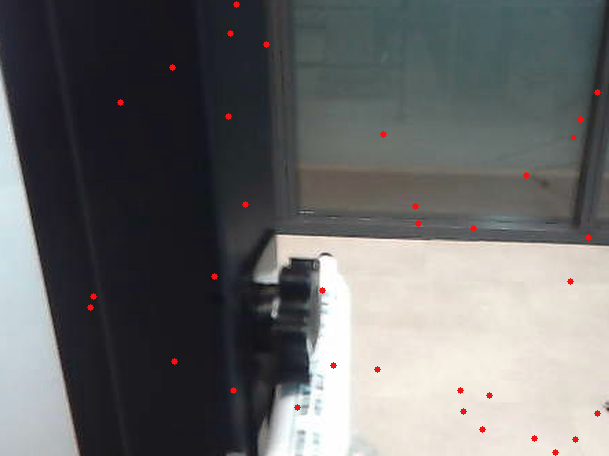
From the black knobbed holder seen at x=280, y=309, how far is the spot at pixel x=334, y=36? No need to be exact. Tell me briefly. I get 6 ft.
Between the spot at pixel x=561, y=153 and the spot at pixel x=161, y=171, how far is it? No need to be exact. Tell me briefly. Looks like 7 ft.
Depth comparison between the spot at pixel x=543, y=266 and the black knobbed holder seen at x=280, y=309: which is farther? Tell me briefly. My answer is the spot at pixel x=543, y=266.
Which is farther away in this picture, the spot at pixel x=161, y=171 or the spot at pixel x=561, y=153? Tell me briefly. I'd go with the spot at pixel x=561, y=153.
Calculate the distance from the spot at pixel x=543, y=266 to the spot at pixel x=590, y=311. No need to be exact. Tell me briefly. Around 1 ft, point to point.
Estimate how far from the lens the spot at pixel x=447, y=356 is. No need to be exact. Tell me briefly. Looks like 5 ft.
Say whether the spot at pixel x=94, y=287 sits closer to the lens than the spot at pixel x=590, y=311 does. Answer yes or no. Yes.
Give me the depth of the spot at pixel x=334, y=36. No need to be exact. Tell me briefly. 6 ft.
